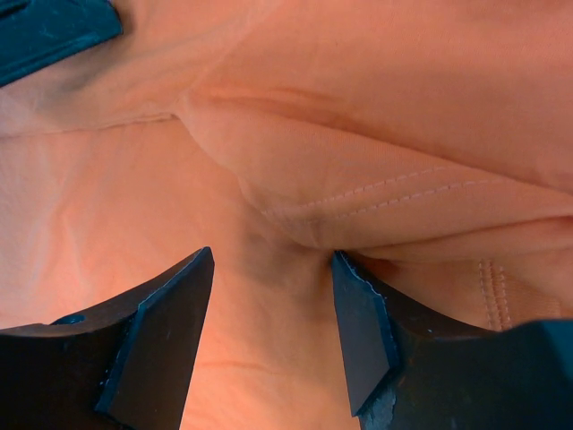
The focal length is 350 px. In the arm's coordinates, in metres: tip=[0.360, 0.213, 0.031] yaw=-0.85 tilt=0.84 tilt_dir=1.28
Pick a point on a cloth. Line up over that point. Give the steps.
Cloth: pixel (277, 133)
Spot straight below the gripper: (287, 251)
Error right in the image ≈ 0.009 m (measured parallel to the ground, though from here the point appears left of the landing spot)
Error up in the image ≈ 0.051 m
Image right, in the arm's axes = (cos(yaw), sin(yaw)) = (cos(-0.85), sin(-0.85)) = (0.660, -0.751)
Image up, in the arm's axes = (-sin(yaw), cos(yaw)) = (0.751, 0.660)
Move = error right · image right + error up · image up = 0.009 · (0.660, -0.751) + 0.051 · (0.751, 0.660) = (0.044, 0.027) m
Goal = tip + move = (0.360, 0.213) + (0.044, 0.027) = (0.404, 0.240) m
Distance to move = √(0.044² + 0.027²) = 0.052 m
Lined up to begin with (within 0.02 m)? 0.052 ≥ 0.02, so no
